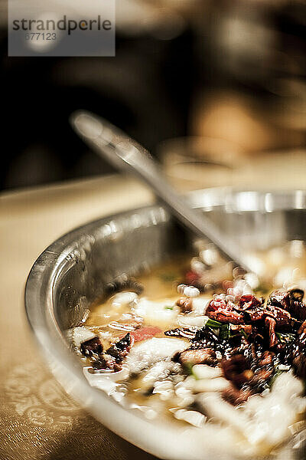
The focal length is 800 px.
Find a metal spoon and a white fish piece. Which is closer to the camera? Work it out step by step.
Metal spoon: pixel (151, 176), depth ≈ 54.6 cm
White fish piece: pixel (153, 352), depth ≈ 45.0 cm
Comparison: 45.0 < 54.6
Closer to the camera: white fish piece
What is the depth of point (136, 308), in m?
0.501
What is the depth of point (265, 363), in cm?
42.8
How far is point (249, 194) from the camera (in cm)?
57.9
